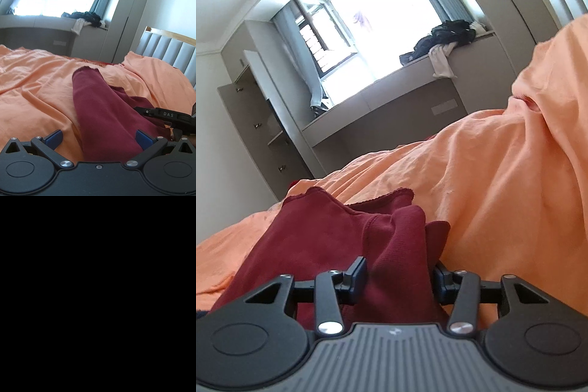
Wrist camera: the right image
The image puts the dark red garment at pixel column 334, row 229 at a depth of 0.18 metres.
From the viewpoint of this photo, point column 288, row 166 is 2.32 metres away.
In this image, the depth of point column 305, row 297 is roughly 0.08 metres.
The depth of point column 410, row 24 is 1.86 metres.
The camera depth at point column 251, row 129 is 1.99 metres.
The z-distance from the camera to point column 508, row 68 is 1.26 metres.
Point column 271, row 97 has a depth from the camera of 1.65 metres.
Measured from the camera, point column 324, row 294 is 0.07 metres away.
